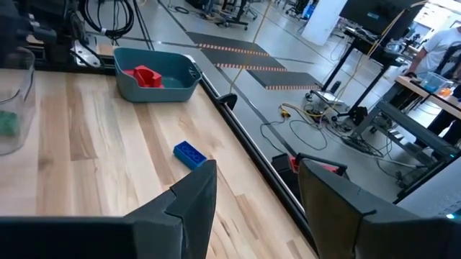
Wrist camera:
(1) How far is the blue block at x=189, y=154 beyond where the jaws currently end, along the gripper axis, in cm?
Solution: Close to 34.1 centimetres.
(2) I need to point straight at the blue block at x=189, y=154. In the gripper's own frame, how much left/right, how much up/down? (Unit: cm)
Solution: It's 10.3 centimetres to the left and 16.0 centimetres down.
